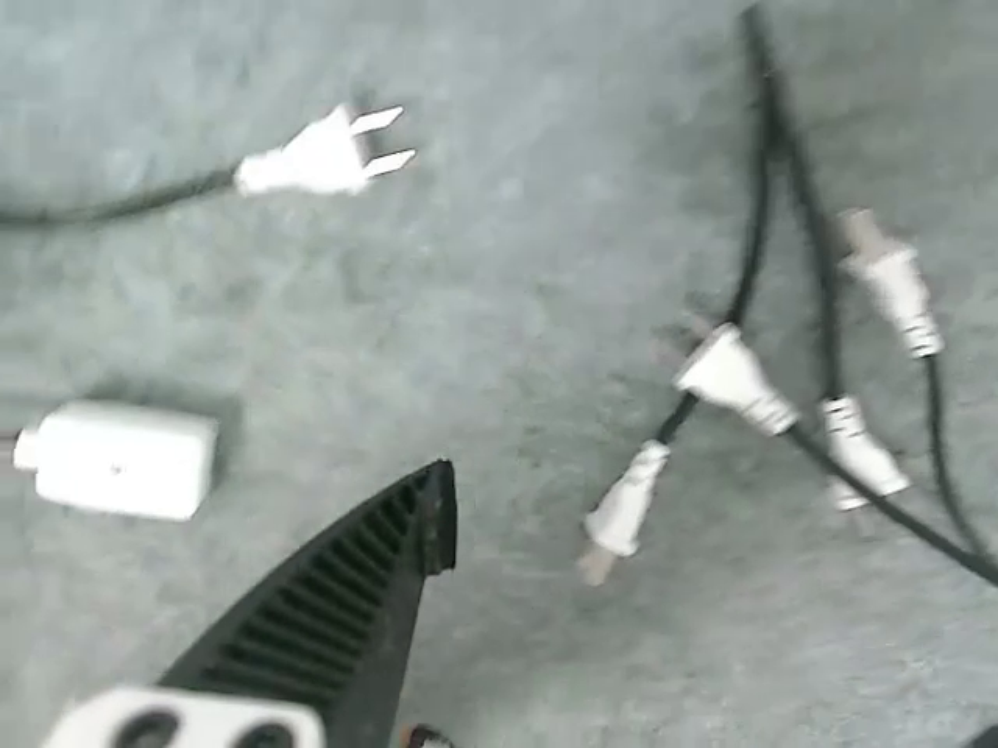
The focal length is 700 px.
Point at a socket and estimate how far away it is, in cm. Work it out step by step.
Location: (117, 460)
Edge pixels: (107, 511), (122, 403)
Apparent size = √((122 − 107)² + (511 − 403)²) = 109 px
Actual size ≈ 3.9 cm
Distance = focal length × actual size ÷ apparent size = 700 × 3.9 ÷ 109 = 25.0 cm
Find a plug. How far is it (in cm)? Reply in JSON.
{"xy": [318, 155], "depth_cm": 22.9}
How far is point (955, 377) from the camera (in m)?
0.253
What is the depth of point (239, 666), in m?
0.082
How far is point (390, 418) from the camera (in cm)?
25.2
